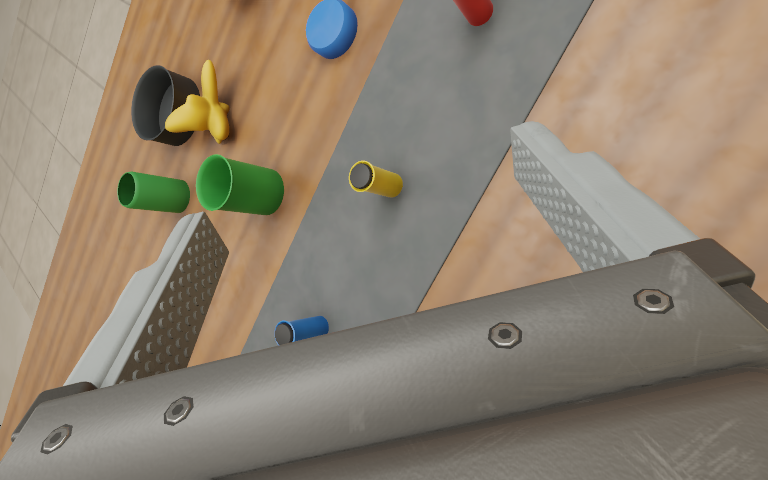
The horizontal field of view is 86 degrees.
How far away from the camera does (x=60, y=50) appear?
277.7 cm

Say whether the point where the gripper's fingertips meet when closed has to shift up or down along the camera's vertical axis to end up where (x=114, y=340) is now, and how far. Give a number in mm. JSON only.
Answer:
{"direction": "down", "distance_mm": 41}

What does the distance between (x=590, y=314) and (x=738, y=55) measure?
392 mm

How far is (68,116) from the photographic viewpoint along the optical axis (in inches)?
105.53

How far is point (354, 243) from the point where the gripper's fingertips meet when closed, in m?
0.35

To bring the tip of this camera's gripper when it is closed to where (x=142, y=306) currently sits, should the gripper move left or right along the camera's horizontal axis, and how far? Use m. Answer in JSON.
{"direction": "left", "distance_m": 0.056}

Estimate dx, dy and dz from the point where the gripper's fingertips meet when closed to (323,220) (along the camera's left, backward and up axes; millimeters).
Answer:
(68, -376, 8)

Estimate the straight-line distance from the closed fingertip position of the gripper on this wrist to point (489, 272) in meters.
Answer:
0.29

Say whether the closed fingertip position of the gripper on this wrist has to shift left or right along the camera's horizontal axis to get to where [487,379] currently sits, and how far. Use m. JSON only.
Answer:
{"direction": "right", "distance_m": 0.022}

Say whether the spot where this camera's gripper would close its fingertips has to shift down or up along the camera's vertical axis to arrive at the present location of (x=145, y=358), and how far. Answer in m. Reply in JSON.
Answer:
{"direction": "down", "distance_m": 0.046}

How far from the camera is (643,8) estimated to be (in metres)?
0.36

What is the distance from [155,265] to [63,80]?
136.97 inches

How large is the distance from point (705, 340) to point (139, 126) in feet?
2.65

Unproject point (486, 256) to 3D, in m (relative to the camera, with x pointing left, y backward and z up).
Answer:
(-0.103, -0.420, -0.017)

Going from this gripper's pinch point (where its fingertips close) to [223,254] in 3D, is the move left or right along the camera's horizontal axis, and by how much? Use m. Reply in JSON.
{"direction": "left", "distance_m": 0.052}

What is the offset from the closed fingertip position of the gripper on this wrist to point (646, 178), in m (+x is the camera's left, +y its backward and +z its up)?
(-0.230, -0.199, 0.035)

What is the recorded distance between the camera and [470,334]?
6.1cm

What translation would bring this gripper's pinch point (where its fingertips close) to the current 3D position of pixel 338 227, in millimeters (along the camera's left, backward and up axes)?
(48, -363, -1)

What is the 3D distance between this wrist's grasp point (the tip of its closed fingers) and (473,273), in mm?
297

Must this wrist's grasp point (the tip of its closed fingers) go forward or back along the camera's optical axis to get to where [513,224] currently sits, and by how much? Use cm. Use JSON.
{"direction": "forward", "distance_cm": 25.5}
